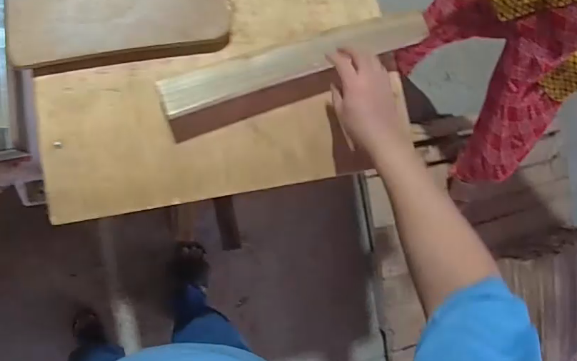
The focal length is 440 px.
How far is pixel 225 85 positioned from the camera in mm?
608

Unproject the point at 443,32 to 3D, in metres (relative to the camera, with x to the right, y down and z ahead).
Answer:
(0.445, -0.401, 1.119)

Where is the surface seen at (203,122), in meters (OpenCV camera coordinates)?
(-0.124, -0.087, 0.641)

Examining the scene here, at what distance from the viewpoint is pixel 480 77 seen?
1764 mm

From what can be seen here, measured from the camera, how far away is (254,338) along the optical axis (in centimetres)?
146.7

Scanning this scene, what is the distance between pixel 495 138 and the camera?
42.02 inches

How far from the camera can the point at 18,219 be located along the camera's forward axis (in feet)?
3.953

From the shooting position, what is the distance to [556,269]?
1505 mm

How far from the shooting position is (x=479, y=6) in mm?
937

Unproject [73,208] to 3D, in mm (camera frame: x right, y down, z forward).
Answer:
(-308, 39, 578)

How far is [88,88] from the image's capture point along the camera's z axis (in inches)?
23.42

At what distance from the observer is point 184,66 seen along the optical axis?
2.149 feet
